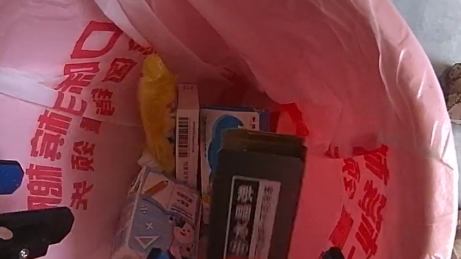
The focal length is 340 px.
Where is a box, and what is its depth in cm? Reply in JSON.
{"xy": [161, 209], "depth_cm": 27.5}
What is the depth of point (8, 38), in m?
0.140
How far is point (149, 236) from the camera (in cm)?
25.6
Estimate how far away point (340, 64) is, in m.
0.132
